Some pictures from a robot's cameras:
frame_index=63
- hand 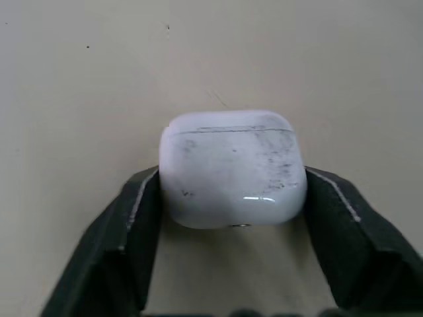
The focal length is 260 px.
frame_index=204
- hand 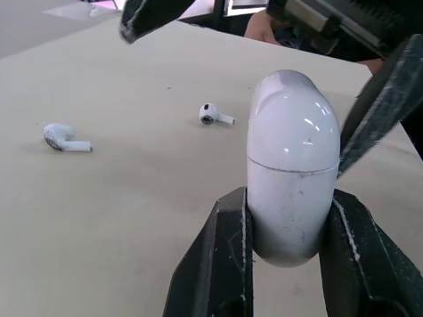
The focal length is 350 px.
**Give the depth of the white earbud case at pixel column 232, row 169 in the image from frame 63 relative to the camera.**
Approx. 8.2 centimeters.

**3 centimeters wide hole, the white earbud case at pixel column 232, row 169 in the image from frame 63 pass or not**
No.

